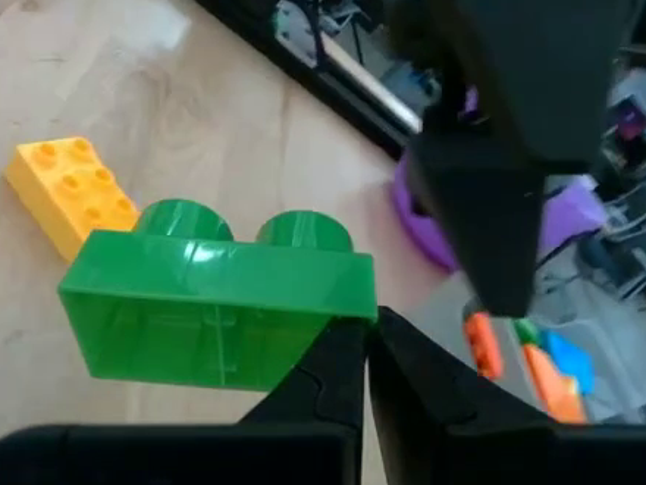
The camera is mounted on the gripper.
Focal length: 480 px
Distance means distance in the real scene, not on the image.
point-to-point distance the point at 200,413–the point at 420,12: 17.7cm.
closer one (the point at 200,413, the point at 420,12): The point at 420,12.
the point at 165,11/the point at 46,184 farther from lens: The point at 165,11.
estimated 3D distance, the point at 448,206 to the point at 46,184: 15.4cm.
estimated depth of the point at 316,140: 42.8cm.
